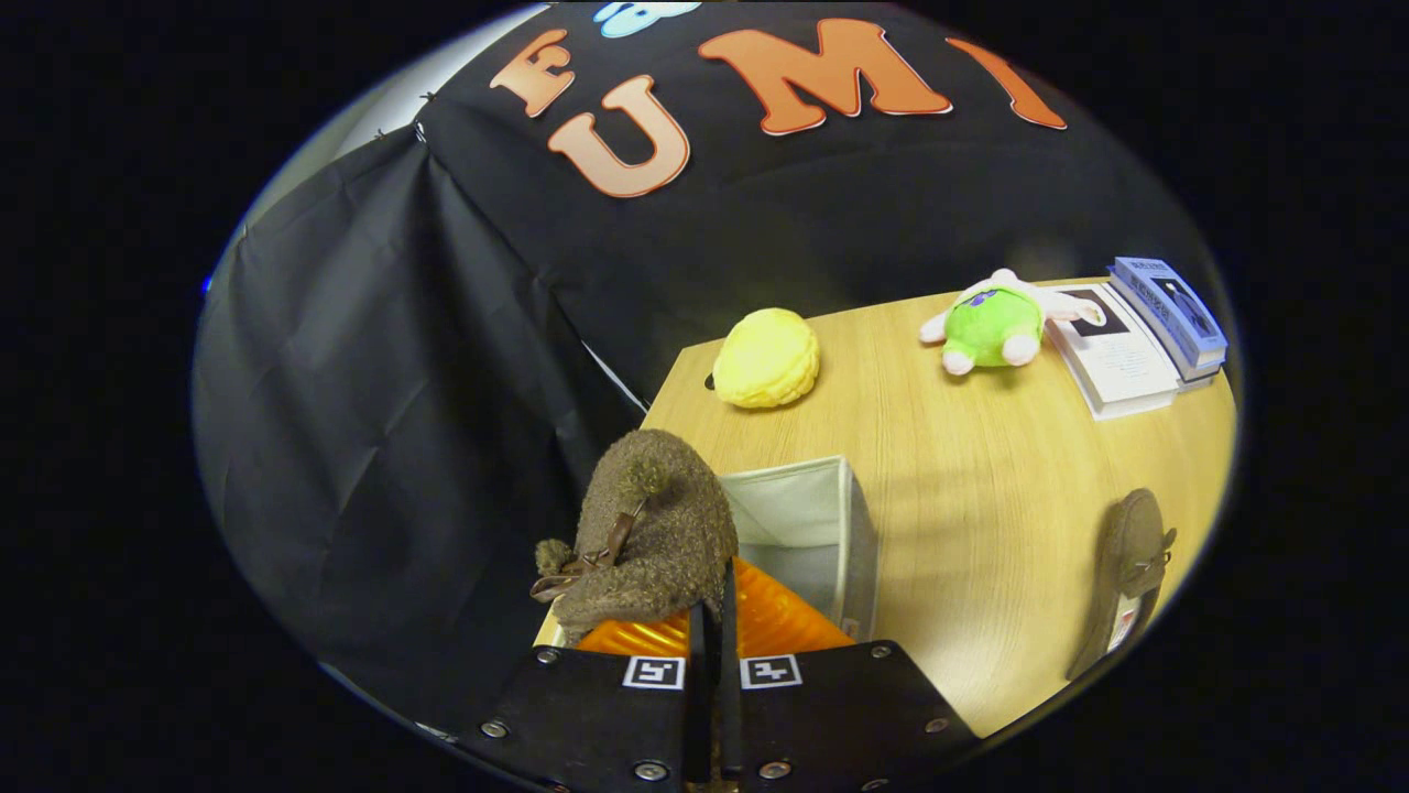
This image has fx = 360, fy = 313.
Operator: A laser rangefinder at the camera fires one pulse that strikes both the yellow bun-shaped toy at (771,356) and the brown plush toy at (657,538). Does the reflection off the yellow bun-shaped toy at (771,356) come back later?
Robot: yes
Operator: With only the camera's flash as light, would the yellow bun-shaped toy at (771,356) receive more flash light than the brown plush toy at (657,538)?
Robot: no
